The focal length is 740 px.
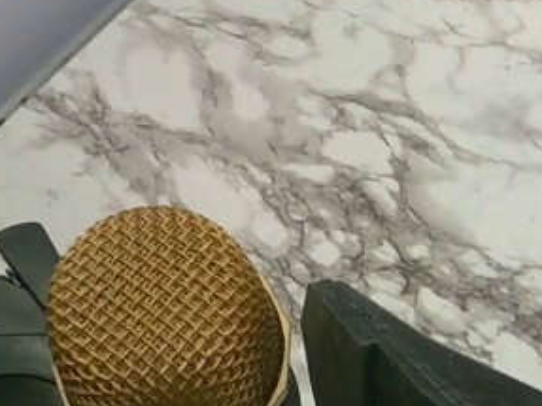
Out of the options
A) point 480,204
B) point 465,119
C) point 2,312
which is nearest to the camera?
point 2,312

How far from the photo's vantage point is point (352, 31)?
68.7 centimetres

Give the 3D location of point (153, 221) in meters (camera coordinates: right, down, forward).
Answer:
(-0.022, 0.004, 0.139)

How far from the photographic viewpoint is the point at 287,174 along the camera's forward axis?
1.978 ft

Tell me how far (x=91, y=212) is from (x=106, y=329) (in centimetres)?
46.5

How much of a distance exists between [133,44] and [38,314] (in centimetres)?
52.1

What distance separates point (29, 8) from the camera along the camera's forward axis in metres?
0.649

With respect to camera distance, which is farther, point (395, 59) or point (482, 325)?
point (395, 59)

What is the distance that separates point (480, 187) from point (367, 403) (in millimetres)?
514

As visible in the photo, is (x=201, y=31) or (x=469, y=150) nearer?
(x=469, y=150)

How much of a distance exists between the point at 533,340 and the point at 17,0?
0.495 metres

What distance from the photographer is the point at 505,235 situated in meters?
0.580

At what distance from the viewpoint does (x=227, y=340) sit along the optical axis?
0.130 metres

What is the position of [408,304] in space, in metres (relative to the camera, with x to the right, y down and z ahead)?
(0.096, 0.073, 0.548)

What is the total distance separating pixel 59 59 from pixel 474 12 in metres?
0.382

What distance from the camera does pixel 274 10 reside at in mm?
700

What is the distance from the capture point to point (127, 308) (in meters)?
0.130

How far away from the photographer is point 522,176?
609 mm

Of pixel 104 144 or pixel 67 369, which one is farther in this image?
pixel 104 144

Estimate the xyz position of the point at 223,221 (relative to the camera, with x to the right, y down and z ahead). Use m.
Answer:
(-0.038, 0.015, 0.578)

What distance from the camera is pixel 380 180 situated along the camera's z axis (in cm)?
60.2

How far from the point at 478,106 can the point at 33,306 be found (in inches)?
20.57

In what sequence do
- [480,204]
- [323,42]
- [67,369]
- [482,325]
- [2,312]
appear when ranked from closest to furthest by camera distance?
[67,369]
[2,312]
[482,325]
[480,204]
[323,42]
